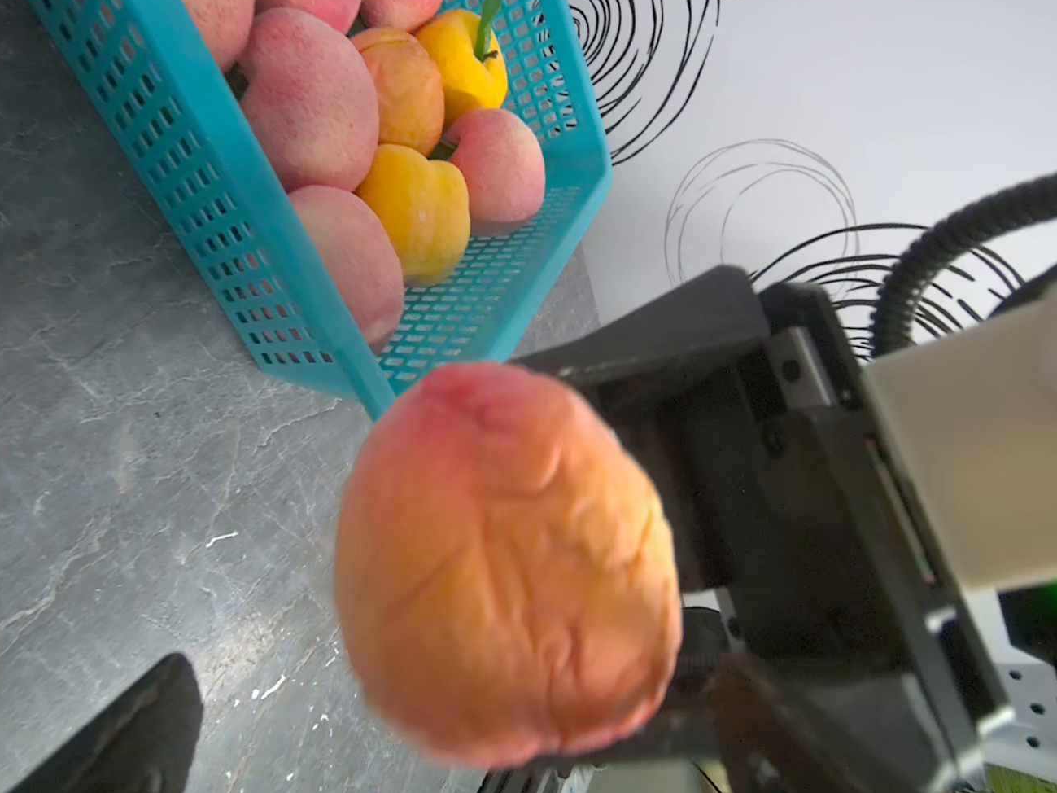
Operator: Suppose a calibration error shifted a marker from the pink peach located at (x=309, y=100) to the orange peach located at (x=504, y=561). In which direction is the shift, left or right?
Robot: right
Operator: Putting the pink peach located at (x=309, y=100) and the orange peach located at (x=504, y=561) in a lunchbox without changing their sideways order in the image, on which side does the pink peach located at (x=309, y=100) end up: right or left?
Robot: left
Operator: If the true camera distance of the orange peach located at (x=504, y=561) were mistakenly recorded as the distance of the pink peach located at (x=309, y=100), would the recorded value for the pink peach located at (x=309, y=100) be too low or too high?
Robot: too low
Operator: Moving the teal basket located at (x=158, y=130) the greatest distance sideways to touch a side border, which border, left or right, would it touch?
Robot: right
Operator: Of left or right, which half of the picture lacks the part of the teal basket located at (x=158, y=130)?
Robot: right
